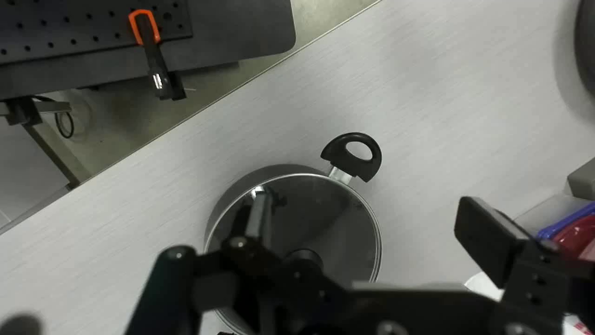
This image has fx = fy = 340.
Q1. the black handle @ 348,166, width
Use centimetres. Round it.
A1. 7 cm

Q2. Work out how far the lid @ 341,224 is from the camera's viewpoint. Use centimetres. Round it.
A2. 46 cm

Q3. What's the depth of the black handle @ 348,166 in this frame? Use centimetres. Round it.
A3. 44 cm

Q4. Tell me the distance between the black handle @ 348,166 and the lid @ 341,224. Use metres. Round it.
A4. 0.08 m

